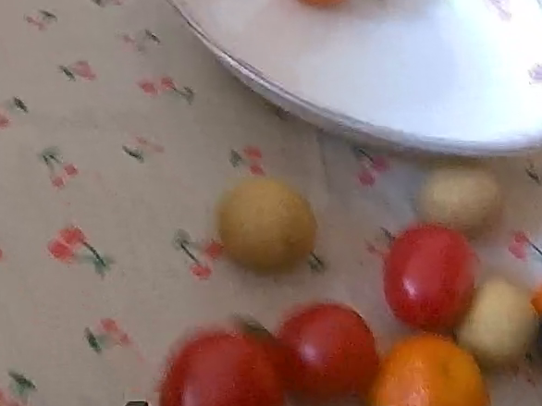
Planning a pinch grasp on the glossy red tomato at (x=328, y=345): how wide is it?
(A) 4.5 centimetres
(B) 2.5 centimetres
B
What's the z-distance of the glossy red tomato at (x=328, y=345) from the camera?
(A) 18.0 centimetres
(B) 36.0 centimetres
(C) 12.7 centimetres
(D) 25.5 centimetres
A
